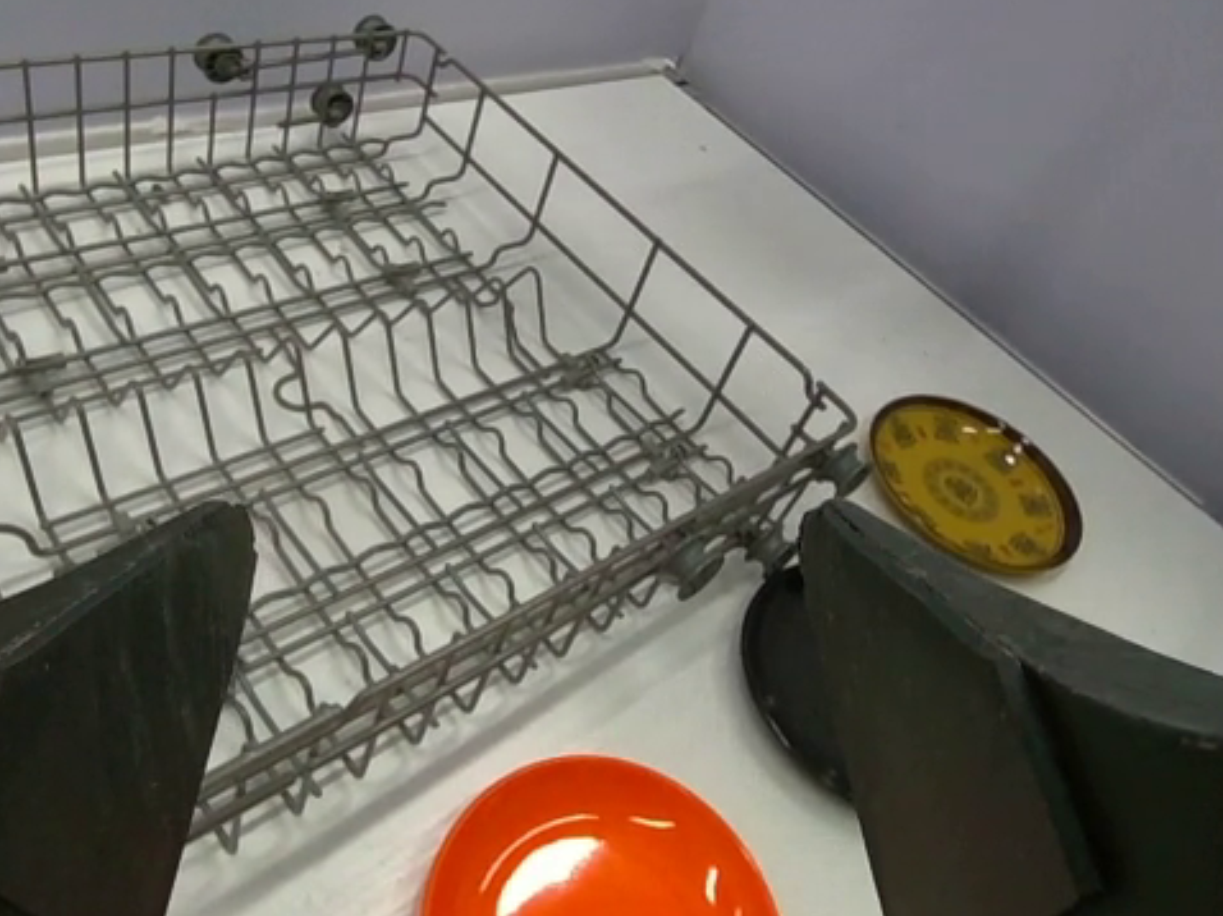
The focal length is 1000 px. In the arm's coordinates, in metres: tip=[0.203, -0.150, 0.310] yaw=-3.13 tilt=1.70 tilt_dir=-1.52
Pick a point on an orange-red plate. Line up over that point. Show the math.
Orange-red plate: at (589, 881)
Where the gripper would land: below the picture
Error right in the picture: about 0.097 m
Error up in the picture: about 0.069 m
Picture right, in the arm's axes = (cos(yaw), sin(yaw)) = (cos(-3.13), sin(-3.13)) = (-1.000, -0.012)
Picture up, in the arm's axes = (-sin(yaw), cos(yaw)) = (0.012, -1.000)
Move = error right * picture right + error up * picture up = 0.097 * (-1.000, -0.012) + 0.069 * (0.012, -1.000) = (-0.096, -0.070) m
New position = tip + move = (0.203, -0.150) + (-0.096, -0.070) = (0.107, -0.220) m
Distance to move = sqrt((-0.096)^2 + (-0.070)^2) = 0.119 m
Lined up before moving (within 0.02 m)? 0.119 >= 0.02, so no
